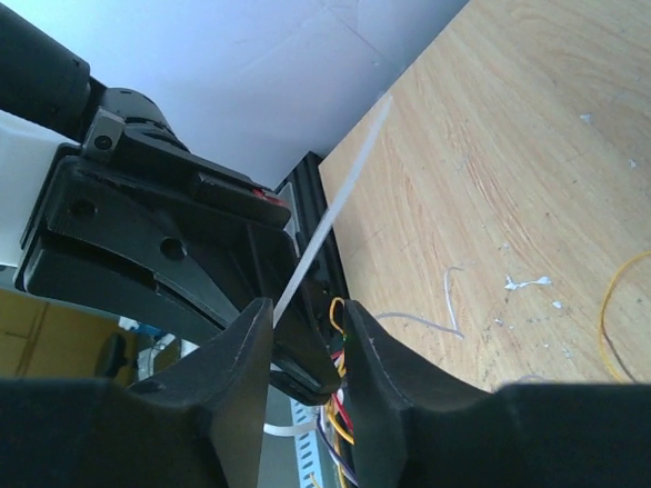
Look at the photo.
the spot at pixel column 39, row 256 z-depth = 152 mm
the spot at pixel column 388, row 153 depth value = 601 mm
camera-to-spot at pixel column 649, row 150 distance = 336 mm
the spot at pixel column 523, row 69 to the spot at pixel column 39, row 256 straight line = 481 mm
